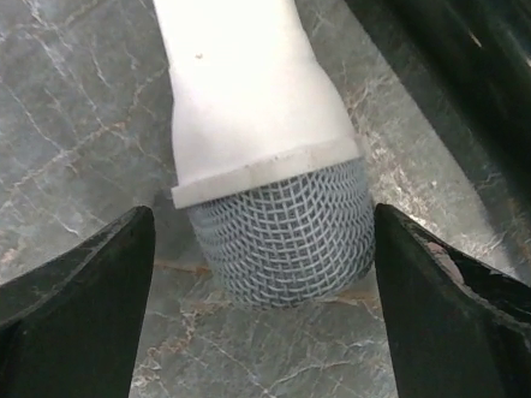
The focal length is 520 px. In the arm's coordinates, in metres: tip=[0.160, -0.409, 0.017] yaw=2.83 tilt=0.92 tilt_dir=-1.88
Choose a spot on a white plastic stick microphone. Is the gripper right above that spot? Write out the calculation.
White plastic stick microphone: at (238, 31)
Going straight down, the gripper lands at: (262, 218)
Error right in the image ~ -0.005 m
Error up in the image ~ 0.046 m
Image right, in the arm's axes = (cos(yaw), sin(yaw)) = (cos(2.83), sin(2.83)) = (-0.952, 0.307)
Image up, in the arm's axes = (-sin(yaw), cos(yaw)) = (-0.307, -0.952)
Move = error right * image right + error up * image up = -0.005 * (-0.952, 0.307) + 0.046 * (-0.307, -0.952) = (-0.009, -0.045) m
Target = tip + move = (0.160, -0.409) + (-0.009, -0.045) = (0.151, -0.454) m
Distance to move = sqrt((-0.009)**2 + (-0.045)**2) = 0.046 m
Lined up (within 0.02 m)? 0.046 >= 0.02, so no
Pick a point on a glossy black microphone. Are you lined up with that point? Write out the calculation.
Glossy black microphone: at (472, 45)
Going straight down, the gripper lands at: (262, 218)
Error right in the image ~ 0.052 m
Error up in the image ~ 0.044 m
Image right, in the arm's axes = (cos(yaw), sin(yaw)) = (cos(2.83), sin(2.83)) = (-0.952, 0.307)
Image up, in the arm's axes = (-sin(yaw), cos(yaw)) = (-0.307, -0.952)
Move = error right * image right + error up * image up = 0.052 * (-0.952, 0.307) + 0.044 * (-0.307, -0.952) = (-0.063, -0.026) m
Target = tip + move = (0.160, -0.409) + (-0.063, -0.026) = (0.097, -0.435) m
Distance to move = sqrt((-0.063)**2 + (-0.026)**2) = 0.068 m
Lined up (within 0.02 m)? 0.068 >= 0.02, so no
